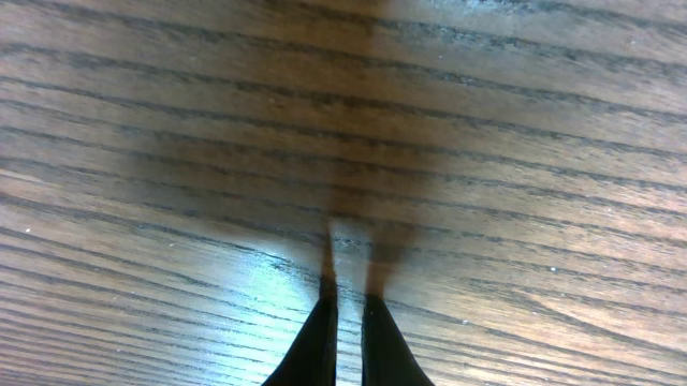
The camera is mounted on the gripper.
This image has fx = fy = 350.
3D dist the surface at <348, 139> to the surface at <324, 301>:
0.043 m
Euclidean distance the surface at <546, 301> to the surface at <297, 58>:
0.091 m
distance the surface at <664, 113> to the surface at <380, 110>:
0.059 m
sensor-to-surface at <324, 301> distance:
0.090 m
